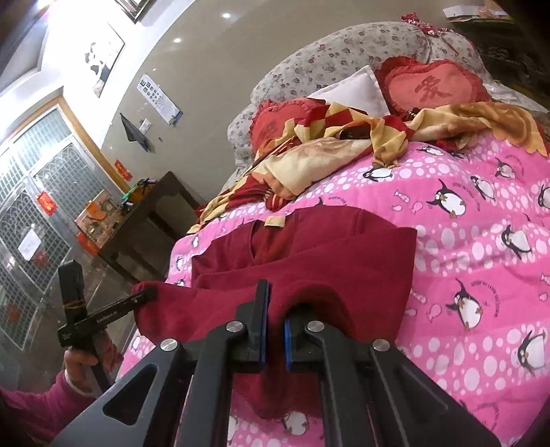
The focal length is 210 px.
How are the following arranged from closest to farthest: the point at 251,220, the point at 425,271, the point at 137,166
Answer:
the point at 425,271 → the point at 251,220 → the point at 137,166

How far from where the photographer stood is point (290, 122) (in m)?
0.523

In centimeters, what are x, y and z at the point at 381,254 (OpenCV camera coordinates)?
(10.7, 2.3, 19.4)

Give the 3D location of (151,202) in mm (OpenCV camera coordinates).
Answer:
(-1052, -249, 1571)

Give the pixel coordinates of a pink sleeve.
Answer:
(38,402)

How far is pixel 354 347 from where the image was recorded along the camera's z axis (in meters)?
0.067

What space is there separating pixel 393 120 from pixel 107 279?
8.799ft

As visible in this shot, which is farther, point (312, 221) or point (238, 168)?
point (238, 168)

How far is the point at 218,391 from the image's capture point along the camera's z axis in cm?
4.6

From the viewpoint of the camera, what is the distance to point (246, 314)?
89 mm

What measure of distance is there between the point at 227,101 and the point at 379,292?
1.415m

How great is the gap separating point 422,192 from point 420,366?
8.16 inches

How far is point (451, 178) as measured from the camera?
7.97 inches

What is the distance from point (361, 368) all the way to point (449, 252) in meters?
0.210

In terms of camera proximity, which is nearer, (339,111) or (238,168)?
(339,111)

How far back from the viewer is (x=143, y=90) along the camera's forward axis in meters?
1.176

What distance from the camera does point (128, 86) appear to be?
1.151 metres

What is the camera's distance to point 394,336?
0.497 feet
